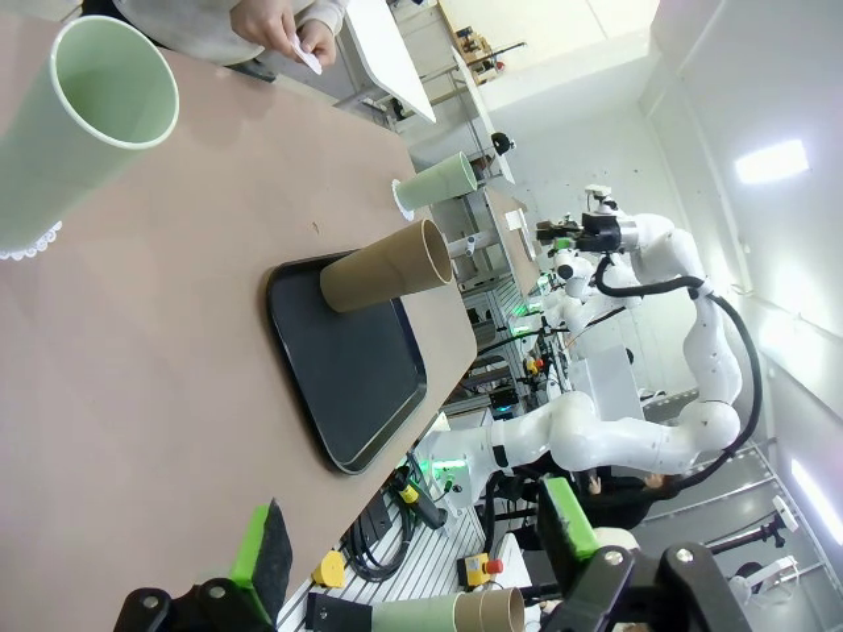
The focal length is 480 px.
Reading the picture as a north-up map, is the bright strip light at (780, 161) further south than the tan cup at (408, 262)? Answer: No
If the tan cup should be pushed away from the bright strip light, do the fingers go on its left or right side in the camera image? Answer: Right
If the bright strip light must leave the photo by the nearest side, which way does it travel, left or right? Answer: Right
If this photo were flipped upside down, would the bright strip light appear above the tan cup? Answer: No
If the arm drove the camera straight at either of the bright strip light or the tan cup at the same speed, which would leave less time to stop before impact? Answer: The tan cup
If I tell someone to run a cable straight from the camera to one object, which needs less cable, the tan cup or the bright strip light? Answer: The tan cup
